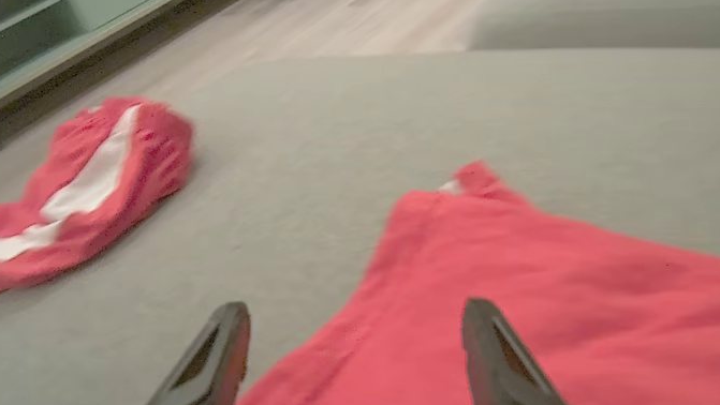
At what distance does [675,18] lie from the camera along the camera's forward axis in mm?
506

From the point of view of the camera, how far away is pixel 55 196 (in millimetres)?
377

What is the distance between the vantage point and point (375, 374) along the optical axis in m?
0.179

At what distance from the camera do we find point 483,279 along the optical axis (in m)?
0.193

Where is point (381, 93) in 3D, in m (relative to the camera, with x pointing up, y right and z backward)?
(0.085, 0.018, -0.428)

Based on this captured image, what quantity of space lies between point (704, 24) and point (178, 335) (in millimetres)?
514

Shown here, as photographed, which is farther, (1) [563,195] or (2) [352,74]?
(2) [352,74]

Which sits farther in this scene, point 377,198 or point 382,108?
point 382,108

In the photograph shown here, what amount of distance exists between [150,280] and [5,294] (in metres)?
0.138

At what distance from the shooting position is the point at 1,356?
324 mm

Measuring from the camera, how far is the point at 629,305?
0.567 feet

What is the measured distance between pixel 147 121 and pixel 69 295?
13.3 centimetres

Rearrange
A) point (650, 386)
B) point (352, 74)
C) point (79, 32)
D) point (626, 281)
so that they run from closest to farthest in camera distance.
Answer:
1. point (650, 386)
2. point (626, 281)
3. point (352, 74)
4. point (79, 32)

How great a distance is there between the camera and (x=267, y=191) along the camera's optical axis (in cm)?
35.7

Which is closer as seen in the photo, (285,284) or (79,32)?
(285,284)

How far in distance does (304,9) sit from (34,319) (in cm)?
198.7

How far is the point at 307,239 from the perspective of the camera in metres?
0.302

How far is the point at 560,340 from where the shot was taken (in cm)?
16.9

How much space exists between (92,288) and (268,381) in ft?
0.680

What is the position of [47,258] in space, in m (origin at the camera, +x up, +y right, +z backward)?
(-0.039, -0.214, -0.359)

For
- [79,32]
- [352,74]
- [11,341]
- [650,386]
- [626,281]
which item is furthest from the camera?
[79,32]

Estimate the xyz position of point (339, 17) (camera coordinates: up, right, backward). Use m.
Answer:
(0.654, -0.070, -1.929)

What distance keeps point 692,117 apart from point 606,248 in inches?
5.50
